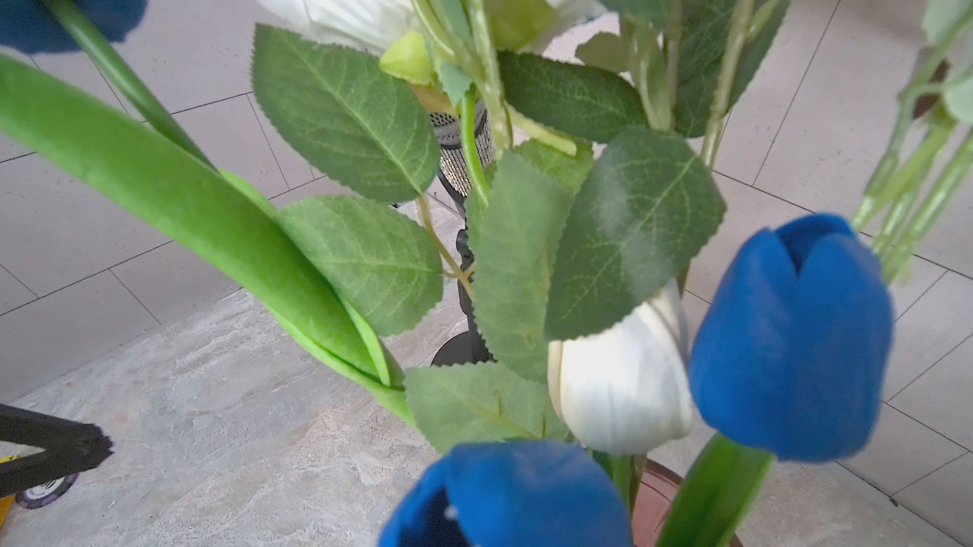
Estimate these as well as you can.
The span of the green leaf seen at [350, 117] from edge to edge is 3.1 cm.
